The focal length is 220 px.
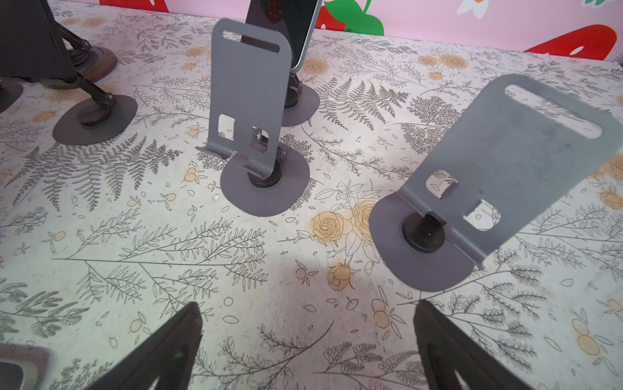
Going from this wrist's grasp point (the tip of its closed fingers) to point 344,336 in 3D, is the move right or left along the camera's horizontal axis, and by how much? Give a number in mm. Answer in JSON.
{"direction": "right", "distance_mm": 26}

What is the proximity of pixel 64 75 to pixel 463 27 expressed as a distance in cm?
55.1

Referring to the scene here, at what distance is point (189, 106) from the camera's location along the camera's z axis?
27.2 centimetres

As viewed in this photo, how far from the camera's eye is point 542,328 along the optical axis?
15.3 cm

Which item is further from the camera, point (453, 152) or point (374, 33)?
point (374, 33)

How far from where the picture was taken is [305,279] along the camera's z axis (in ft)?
0.548

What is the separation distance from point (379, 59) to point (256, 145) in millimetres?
277

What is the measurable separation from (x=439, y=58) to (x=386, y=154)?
22.5 cm

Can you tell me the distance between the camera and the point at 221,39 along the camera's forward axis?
0.137 meters

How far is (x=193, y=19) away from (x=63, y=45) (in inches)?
10.34

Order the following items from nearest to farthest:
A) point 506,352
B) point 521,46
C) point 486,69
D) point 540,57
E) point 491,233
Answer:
point 491,233 → point 506,352 → point 486,69 → point 540,57 → point 521,46

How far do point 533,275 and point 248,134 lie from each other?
24.2cm

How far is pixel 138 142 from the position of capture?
9.38 inches

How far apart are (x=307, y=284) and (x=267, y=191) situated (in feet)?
0.283

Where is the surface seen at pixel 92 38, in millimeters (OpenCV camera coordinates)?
(-350, -229, 355)

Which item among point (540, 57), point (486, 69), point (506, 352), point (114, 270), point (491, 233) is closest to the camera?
point (491, 233)

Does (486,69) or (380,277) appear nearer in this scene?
(380,277)

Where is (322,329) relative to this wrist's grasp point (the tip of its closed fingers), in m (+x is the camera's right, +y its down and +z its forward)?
(0.011, 0.040, 0.056)

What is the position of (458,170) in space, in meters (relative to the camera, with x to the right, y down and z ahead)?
(0.088, -0.010, 0.128)

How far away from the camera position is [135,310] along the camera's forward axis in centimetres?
15.4

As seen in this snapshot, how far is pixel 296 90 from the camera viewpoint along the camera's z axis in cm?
27.8

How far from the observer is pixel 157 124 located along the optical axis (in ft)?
0.831

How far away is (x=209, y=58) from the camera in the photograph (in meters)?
0.329

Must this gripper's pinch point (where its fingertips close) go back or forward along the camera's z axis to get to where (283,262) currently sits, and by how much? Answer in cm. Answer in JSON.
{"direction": "forward", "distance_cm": 7.9}

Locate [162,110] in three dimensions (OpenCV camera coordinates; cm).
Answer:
(-17.6, -8.9, 26.6)

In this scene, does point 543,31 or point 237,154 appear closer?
point 237,154

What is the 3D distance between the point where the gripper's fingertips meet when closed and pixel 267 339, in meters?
0.074
